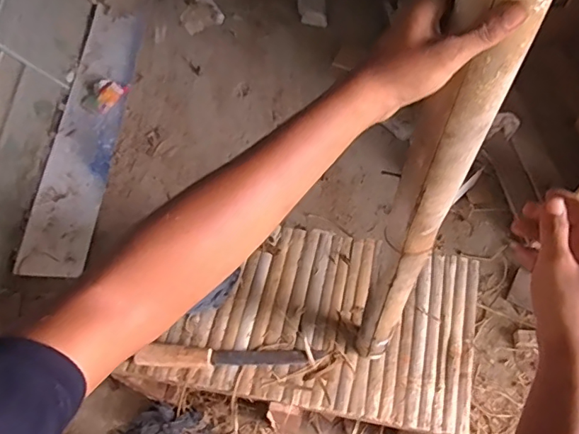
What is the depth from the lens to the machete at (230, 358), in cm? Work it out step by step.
Edges: (135, 354), (313, 362)
True span parallel to the image plane ≈ 37.2 cm
Apparent span = √((313 − 135)² + (362 − 354)²) = 178 px
Focal length ≈ 480 px
Distance = focal length × true span ÷ apparent span = 480 × 37.2 ÷ 178 = 100.3 cm
